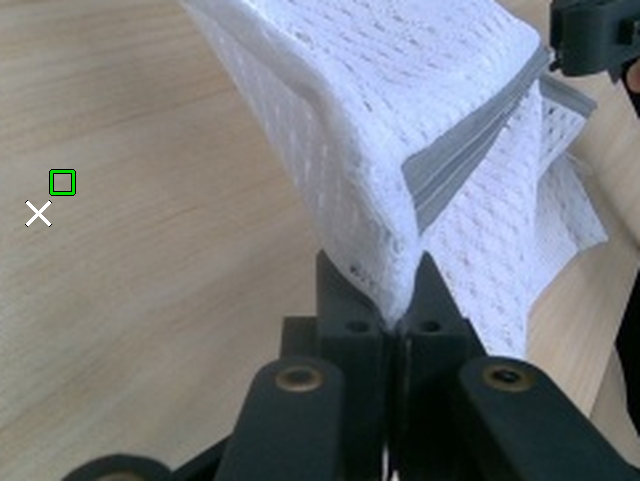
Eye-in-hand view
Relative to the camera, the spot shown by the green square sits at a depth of 12.1 centimeters.
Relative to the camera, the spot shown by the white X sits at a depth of 11.6 centimeters.
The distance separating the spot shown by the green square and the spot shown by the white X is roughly 0.9 centimeters.
